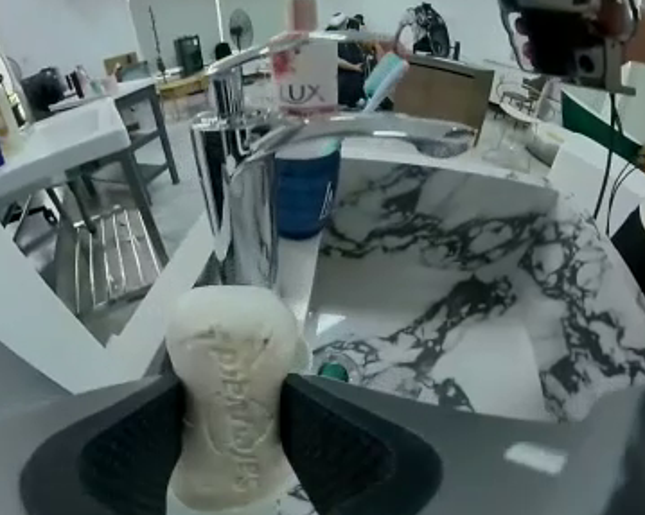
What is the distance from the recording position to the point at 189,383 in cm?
8.3

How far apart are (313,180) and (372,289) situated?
0.229 m

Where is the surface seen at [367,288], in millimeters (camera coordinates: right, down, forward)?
(65, 44, 408)

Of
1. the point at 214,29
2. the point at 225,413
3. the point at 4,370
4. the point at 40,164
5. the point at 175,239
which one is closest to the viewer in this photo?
the point at 225,413

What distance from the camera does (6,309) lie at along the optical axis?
20.4 cm

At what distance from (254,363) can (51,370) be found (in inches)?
18.18

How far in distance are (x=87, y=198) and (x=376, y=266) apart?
2.116m

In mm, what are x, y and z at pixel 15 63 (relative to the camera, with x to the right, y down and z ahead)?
(-3989, -2881, 1663)

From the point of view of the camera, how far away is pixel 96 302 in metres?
0.879

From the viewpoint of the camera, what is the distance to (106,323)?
2.693 ft

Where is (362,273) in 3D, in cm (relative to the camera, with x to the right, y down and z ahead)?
(6.0, 2.4, 42.6)

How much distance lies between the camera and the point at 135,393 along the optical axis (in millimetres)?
62

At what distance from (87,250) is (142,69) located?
3762 millimetres

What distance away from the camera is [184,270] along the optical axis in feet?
0.601

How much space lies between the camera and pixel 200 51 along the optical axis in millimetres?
3565

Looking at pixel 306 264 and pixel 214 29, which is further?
pixel 214 29

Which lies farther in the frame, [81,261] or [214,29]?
[214,29]

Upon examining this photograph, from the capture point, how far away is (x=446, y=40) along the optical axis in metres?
2.445

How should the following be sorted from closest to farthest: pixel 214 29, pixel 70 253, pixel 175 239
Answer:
pixel 70 253
pixel 175 239
pixel 214 29

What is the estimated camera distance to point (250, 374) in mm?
88

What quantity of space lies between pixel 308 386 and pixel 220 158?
0.106 meters

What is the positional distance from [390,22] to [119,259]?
226.73 inches

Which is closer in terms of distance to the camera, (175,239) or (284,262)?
(284,262)
